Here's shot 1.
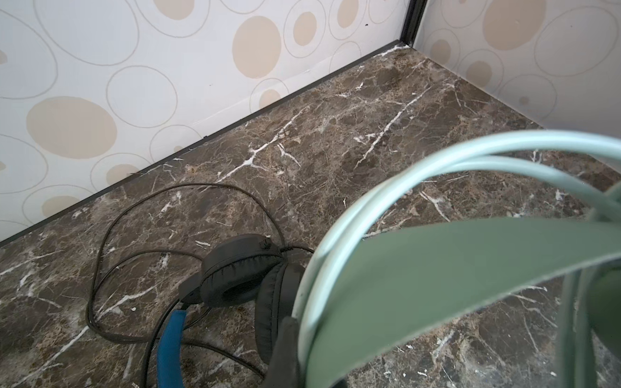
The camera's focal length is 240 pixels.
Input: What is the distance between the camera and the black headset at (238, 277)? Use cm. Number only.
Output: 25.0
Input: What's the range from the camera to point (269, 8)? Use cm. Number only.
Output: 42.5
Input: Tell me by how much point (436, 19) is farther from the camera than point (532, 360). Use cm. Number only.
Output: 31.1
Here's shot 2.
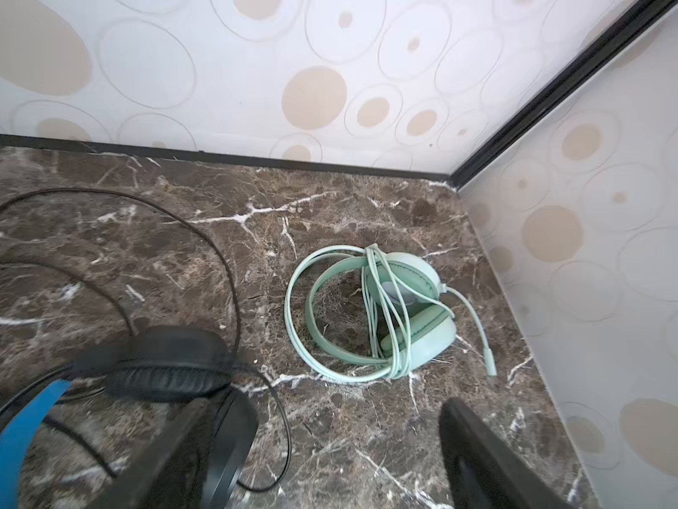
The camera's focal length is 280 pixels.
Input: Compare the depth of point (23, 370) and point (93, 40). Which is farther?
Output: point (93, 40)
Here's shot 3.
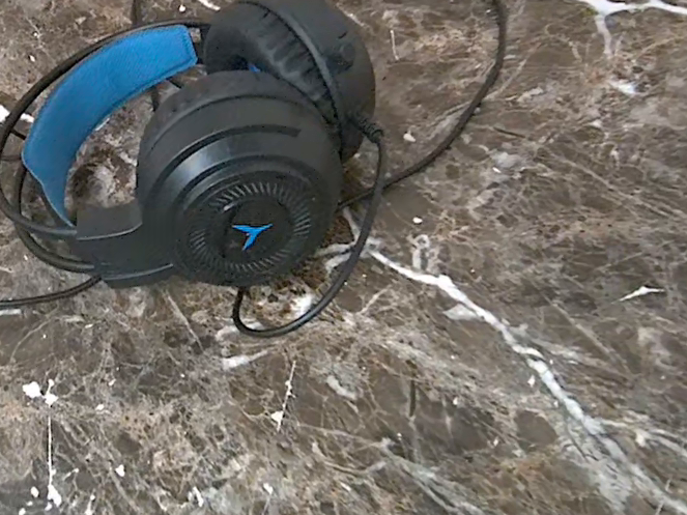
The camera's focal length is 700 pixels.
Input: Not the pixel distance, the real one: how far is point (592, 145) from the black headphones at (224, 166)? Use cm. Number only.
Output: 21.3
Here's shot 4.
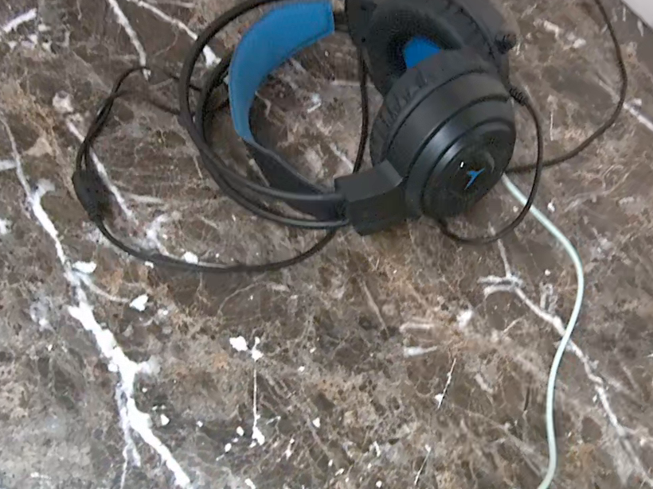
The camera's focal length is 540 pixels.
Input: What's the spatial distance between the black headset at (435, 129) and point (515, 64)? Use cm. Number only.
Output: 20.8
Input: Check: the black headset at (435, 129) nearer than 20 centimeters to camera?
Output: no
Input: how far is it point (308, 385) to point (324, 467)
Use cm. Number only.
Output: 4.9
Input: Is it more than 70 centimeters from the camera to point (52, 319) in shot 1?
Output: no
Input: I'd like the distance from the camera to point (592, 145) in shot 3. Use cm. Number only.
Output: 42.0
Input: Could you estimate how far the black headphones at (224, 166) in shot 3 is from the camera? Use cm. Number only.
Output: 30.1
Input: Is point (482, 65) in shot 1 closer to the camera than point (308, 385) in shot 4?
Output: no
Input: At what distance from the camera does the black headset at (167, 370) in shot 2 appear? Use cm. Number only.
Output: 22.3
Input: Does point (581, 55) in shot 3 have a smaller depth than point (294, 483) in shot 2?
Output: no
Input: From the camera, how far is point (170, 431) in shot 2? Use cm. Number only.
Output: 7.2
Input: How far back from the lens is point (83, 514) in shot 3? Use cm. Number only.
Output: 30.8
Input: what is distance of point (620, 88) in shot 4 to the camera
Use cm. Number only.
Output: 47.0
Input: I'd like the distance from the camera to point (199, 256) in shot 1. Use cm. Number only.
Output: 35.4
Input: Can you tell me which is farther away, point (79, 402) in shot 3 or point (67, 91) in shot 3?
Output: point (67, 91) in shot 3
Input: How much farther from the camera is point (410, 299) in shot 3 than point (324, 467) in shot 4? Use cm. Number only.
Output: 5.5
